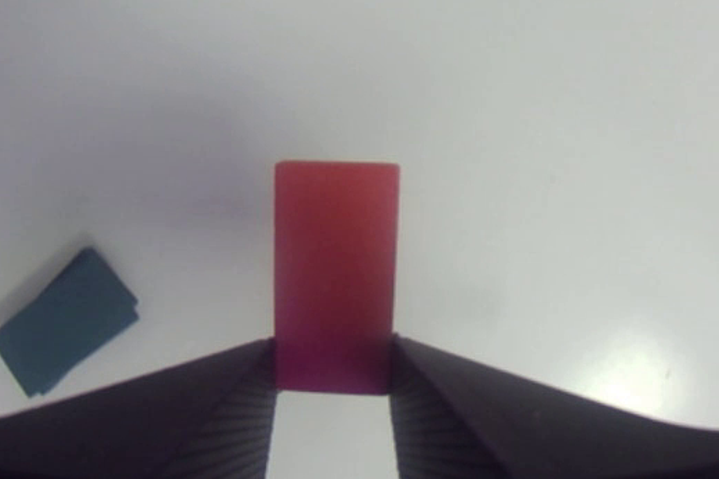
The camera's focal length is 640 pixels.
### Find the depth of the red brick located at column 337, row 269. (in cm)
It's roughly 12.8 centimetres from the lens.

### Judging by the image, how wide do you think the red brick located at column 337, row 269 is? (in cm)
Something like 2.5 centimetres.

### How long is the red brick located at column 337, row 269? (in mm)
I'd put the red brick located at column 337, row 269 at 49 millimetres.

